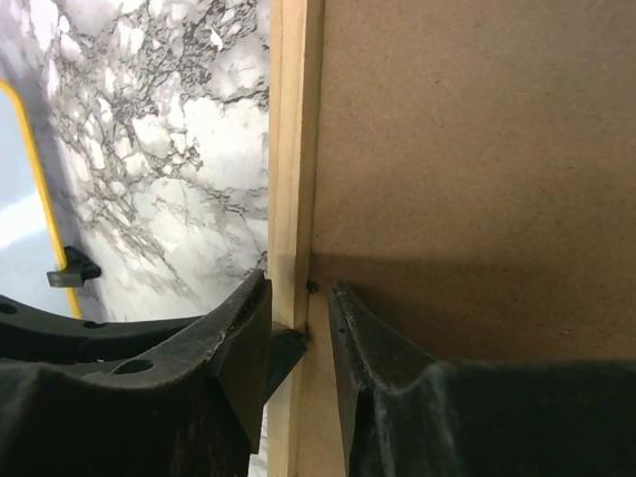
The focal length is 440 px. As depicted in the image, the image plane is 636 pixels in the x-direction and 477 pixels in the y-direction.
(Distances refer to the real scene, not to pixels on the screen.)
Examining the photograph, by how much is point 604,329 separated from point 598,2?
6.8 cm

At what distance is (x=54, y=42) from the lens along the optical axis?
11.50 inches

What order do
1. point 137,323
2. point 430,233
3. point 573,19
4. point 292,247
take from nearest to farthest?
point 573,19
point 430,233
point 292,247
point 137,323

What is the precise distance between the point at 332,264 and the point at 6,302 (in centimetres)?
13.3

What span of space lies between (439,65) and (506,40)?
1.7 cm

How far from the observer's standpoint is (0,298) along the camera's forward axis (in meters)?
0.176

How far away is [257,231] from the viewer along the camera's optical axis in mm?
194

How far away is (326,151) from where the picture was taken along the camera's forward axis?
14.4 cm

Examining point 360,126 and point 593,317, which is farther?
point 360,126

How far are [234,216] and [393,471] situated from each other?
0.158 m

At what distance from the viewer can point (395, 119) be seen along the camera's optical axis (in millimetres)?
121

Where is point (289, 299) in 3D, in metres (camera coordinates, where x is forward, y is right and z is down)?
(0.172, -0.011, 0.024)

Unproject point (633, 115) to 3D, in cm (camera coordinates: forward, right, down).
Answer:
(8.4, 6.1, -2.4)

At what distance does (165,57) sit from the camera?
200 mm

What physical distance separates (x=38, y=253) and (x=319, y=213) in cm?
32.5

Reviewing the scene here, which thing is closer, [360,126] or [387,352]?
[387,352]

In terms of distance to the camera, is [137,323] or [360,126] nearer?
[360,126]

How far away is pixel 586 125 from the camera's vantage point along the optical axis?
0.089 metres

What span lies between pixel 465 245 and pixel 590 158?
0.122ft

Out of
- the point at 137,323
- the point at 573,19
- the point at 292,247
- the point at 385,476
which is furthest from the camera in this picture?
the point at 137,323

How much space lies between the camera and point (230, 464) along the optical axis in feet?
0.328

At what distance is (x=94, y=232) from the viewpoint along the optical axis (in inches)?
14.14

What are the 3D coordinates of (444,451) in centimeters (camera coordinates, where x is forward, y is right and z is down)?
(3.9, 1.1, 1.9)
